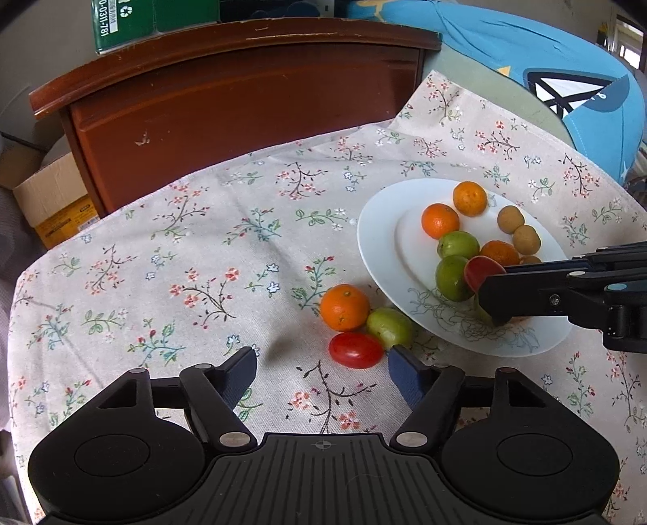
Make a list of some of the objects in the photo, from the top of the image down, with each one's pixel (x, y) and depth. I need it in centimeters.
- brown wooden headboard: [139, 118]; 21.5 cm
- brown longan fruit: [510, 218]; 24.0 cm
- brown longan fruit: [526, 240]; 22.3 cm
- white plate: [394, 248]; 22.9 cm
- brown longan fruit: [530, 259]; 19.8 cm

